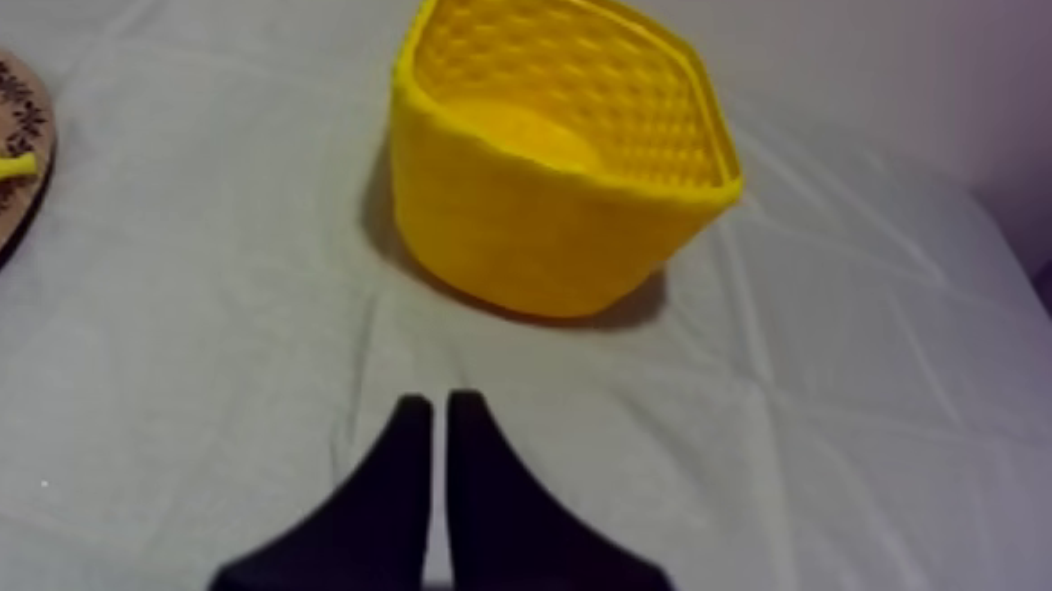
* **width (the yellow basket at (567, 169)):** 155 mm
